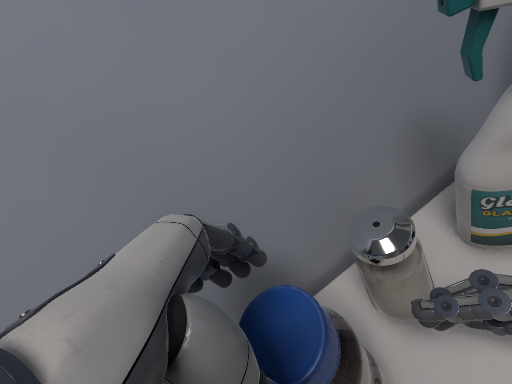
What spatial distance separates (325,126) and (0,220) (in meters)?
0.26

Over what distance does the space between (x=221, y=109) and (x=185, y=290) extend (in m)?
0.15

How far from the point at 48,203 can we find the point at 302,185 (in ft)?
0.70

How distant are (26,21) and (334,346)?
255 millimetres

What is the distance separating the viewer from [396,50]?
0.25 m

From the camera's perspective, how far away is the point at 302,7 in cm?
20.1

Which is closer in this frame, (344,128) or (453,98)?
(344,128)

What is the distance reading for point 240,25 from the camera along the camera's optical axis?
190mm

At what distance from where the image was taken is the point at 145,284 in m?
0.09

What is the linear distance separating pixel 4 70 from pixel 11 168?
0.195 ft

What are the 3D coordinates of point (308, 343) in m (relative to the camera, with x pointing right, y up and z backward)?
(0.031, -0.090, -0.161)

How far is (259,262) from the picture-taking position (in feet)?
0.68

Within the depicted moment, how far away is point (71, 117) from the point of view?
0.573 feet

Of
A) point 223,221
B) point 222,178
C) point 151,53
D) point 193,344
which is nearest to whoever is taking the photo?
point 193,344

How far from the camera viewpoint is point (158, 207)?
227 millimetres

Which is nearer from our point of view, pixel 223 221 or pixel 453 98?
pixel 223 221

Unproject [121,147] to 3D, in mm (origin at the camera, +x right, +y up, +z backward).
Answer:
(-96, 32, -195)

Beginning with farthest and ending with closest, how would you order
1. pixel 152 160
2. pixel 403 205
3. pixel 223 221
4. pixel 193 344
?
pixel 403 205 → pixel 223 221 → pixel 152 160 → pixel 193 344

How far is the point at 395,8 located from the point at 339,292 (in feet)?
0.99

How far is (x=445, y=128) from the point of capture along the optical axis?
0.33 meters

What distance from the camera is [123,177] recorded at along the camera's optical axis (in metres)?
0.20

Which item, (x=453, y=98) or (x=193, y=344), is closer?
(x=193, y=344)

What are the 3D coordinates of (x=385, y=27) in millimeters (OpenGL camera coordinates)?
(113, 143, -237)
